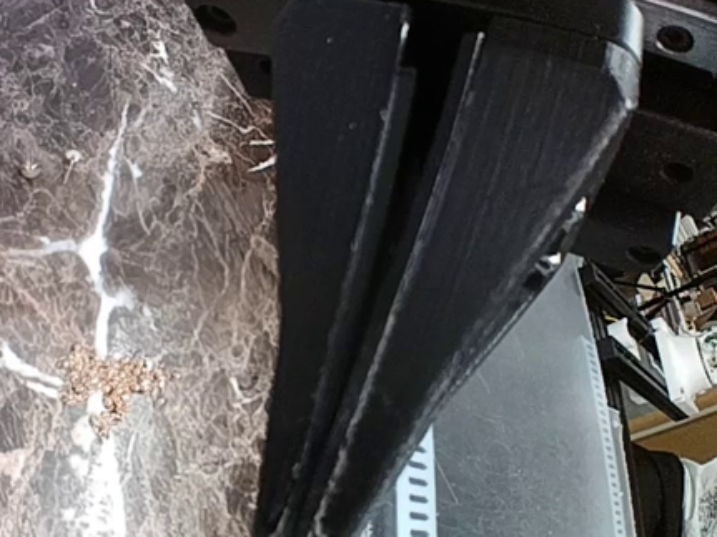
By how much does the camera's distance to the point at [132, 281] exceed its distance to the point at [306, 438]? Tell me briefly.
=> About 17.8 centimetres.
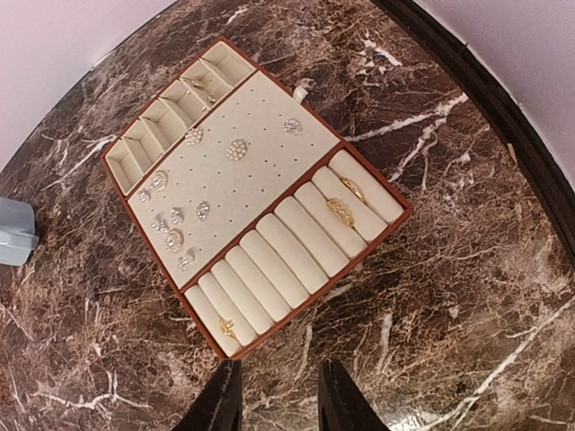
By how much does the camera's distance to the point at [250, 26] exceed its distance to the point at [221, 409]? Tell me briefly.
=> About 19.2 centimetres.
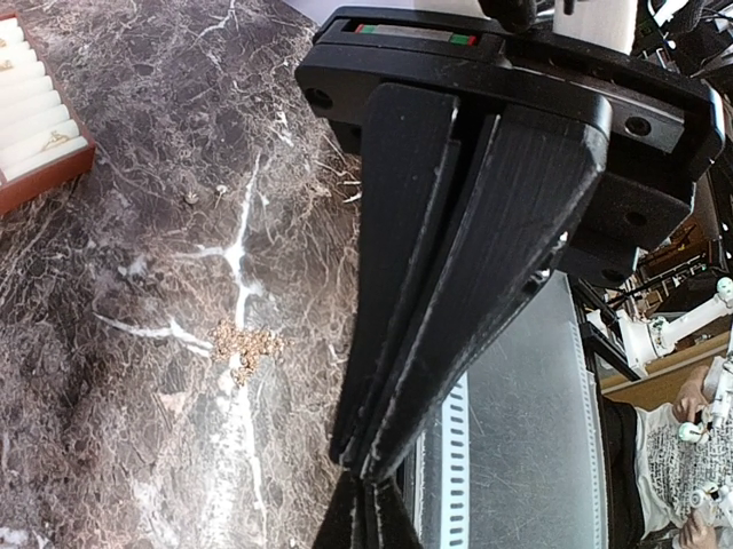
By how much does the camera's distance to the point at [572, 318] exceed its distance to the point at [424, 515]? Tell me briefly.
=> About 37.7 centimetres.
